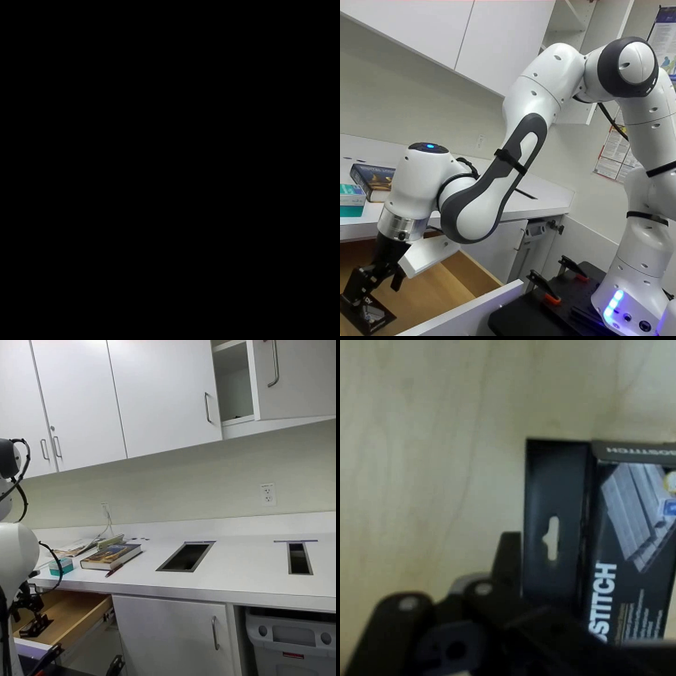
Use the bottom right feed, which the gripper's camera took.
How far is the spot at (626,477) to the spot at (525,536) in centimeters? 7.1 cm
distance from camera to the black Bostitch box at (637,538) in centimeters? 17.3 cm
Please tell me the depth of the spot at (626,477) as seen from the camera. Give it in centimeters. 16.4 cm
